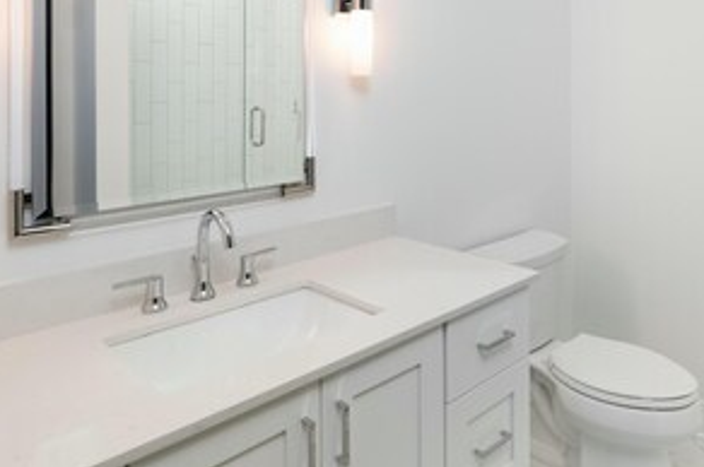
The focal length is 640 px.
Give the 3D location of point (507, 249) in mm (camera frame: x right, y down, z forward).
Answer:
(548, 50, 2167)

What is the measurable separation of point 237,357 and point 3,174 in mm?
544

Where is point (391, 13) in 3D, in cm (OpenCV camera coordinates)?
(12, -65, 184)

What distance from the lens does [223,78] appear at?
1550 mm

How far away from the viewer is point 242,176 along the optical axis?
5.26 ft

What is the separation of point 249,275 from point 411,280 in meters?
0.36

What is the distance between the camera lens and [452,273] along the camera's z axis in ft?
4.97

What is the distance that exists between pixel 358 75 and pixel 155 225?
2.14 ft

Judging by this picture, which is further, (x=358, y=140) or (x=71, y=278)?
(x=358, y=140)

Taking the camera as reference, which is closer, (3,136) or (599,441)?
(3,136)

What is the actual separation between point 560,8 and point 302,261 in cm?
155

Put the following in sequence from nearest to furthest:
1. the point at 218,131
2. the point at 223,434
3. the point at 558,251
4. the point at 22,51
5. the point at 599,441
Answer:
the point at 223,434 < the point at 22,51 < the point at 218,131 < the point at 599,441 < the point at 558,251

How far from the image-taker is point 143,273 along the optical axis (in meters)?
1.44

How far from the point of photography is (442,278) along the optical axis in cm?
148

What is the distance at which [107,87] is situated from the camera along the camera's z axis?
1397 millimetres

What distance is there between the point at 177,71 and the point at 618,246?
1.76 m

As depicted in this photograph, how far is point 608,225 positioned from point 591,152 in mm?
303

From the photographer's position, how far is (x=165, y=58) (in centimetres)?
146

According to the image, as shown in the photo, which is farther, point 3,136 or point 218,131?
point 218,131

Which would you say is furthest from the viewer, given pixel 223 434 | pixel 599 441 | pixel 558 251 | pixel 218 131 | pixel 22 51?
pixel 558 251

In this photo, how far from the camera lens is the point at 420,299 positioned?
1345 mm

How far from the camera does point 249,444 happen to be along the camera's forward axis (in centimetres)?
101

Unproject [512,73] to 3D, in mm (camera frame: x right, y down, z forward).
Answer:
(595, -592, 2245)
